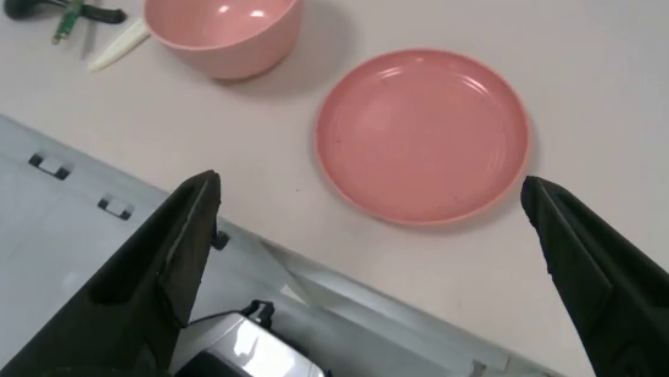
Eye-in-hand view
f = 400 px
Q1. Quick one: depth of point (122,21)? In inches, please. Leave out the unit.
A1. 18.7

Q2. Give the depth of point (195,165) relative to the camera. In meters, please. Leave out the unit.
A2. 0.367

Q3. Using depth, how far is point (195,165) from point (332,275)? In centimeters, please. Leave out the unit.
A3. 16.1

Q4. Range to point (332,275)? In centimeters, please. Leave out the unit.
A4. 32.3

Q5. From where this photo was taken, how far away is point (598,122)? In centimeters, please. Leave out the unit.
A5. 35.1

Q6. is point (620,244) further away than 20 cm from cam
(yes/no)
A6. no

